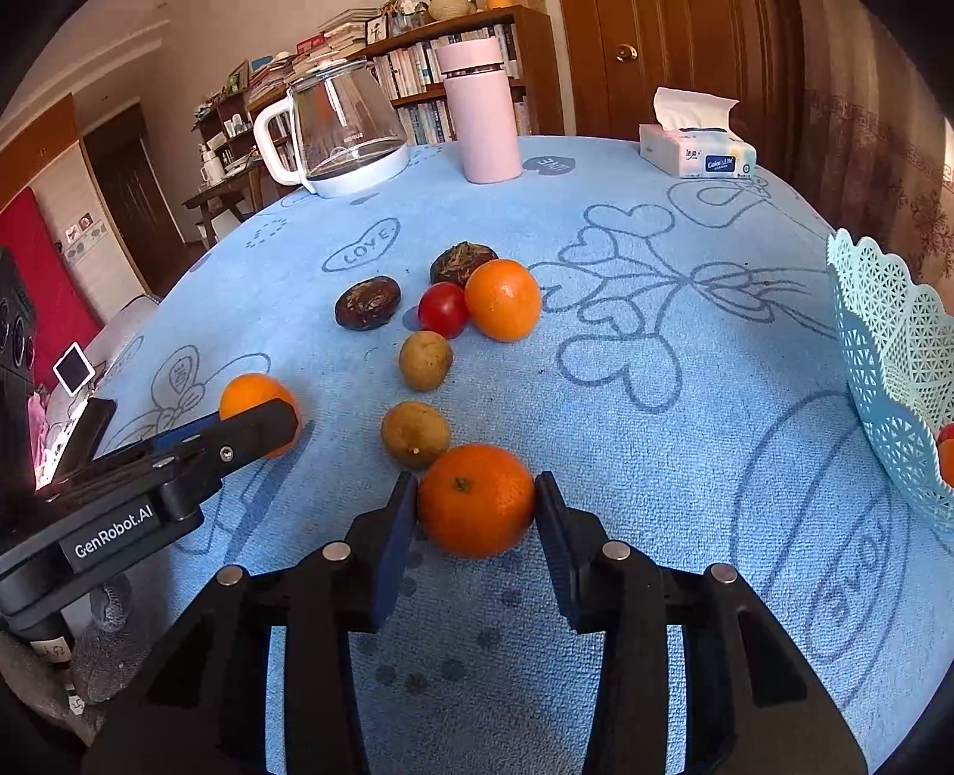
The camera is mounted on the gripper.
**Ranking the objects by how close they appear to the image's bottom edge, closest first, does the orange fruit @ 475,496 rank above the red tomato @ 442,307?**
yes

**If the photo were a map with north at the top, would the red tomato @ 442,307 be south of the orange fruit @ 475,496?**
no

